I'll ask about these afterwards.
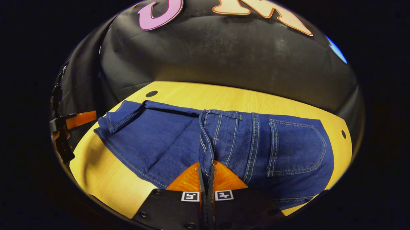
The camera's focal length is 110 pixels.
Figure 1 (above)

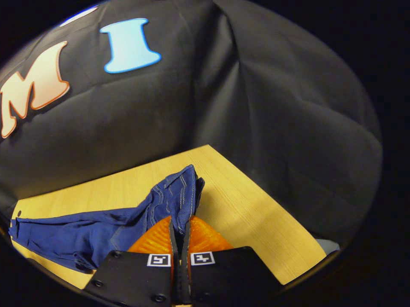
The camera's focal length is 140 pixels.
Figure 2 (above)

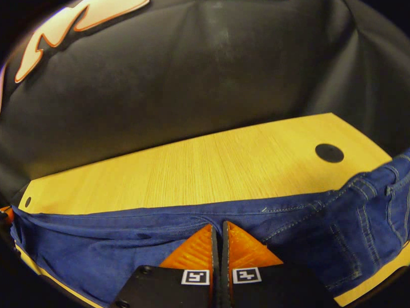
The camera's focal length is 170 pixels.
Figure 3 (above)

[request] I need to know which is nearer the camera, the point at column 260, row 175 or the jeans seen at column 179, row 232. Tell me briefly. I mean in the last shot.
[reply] The jeans seen at column 179, row 232 is the nearer one.
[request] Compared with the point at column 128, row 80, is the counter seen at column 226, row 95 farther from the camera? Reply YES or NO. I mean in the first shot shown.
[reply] NO
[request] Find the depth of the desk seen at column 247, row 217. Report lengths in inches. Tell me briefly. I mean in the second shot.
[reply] 9.5 inches from the camera.
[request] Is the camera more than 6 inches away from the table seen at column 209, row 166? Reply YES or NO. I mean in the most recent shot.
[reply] YES
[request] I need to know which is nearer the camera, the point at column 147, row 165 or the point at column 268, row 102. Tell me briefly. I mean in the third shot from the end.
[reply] The point at column 147, row 165 is the nearer one.
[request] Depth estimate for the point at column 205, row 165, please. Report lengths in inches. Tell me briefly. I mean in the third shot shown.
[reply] Close to 9.9 inches.
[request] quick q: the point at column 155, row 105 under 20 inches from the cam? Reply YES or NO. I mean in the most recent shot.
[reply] YES
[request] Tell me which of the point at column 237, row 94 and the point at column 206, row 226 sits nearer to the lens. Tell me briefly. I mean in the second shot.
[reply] It looks like the point at column 206, row 226 is nearer.
